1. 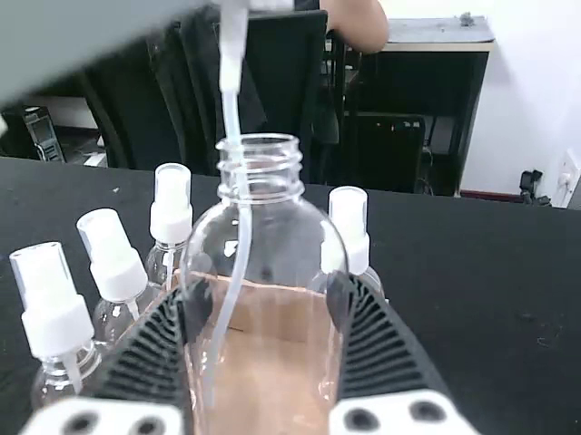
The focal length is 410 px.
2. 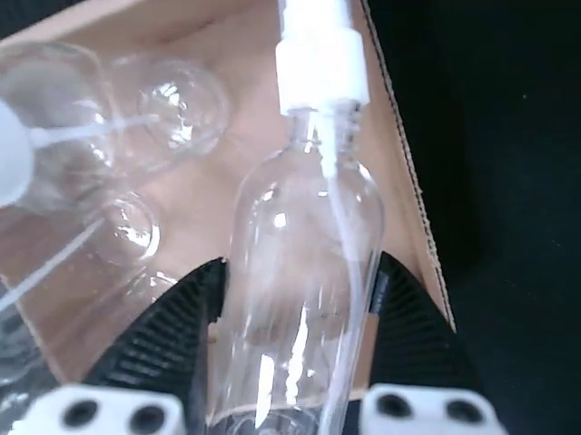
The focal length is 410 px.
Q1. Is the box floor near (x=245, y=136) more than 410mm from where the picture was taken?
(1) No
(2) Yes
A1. (1) No

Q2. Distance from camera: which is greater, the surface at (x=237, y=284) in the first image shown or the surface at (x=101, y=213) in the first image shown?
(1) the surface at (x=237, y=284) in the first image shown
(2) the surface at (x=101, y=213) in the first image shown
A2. (2) the surface at (x=101, y=213) in the first image shown

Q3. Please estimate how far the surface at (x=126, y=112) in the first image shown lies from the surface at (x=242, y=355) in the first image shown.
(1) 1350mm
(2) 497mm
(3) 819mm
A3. (3) 819mm

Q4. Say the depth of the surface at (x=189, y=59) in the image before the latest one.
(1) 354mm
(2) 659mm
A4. (2) 659mm

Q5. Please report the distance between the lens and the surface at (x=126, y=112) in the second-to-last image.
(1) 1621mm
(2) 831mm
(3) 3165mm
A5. (2) 831mm

